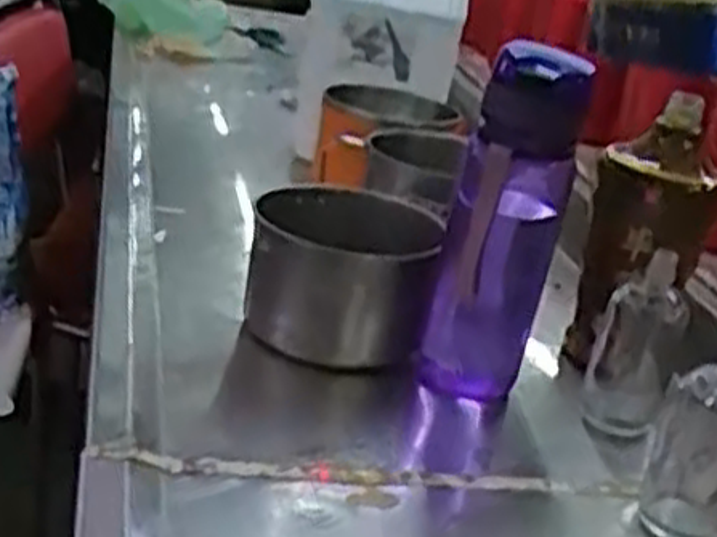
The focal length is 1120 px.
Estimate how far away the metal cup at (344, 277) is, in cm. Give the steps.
Opposite edges: (246, 278), (435, 277)
Physical span ≈ 13.7 cm
Span in the image = √((435 − 246)² + (278 − 277)²) = 189 px
Distance = focal length × physical span / span in the image = 1120 × 13.7 / 189 = 81.2 cm
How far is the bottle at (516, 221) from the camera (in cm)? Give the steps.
Opposite edges: (549, 44), (455, 397)
Physical span ≈ 23.7 cm
Span in the image = √((549 − 455)² + (397 − 44)²) = 365 px
Distance = focal length × physical span / span in the image = 1120 × 23.7 / 365 = 72.7 cm
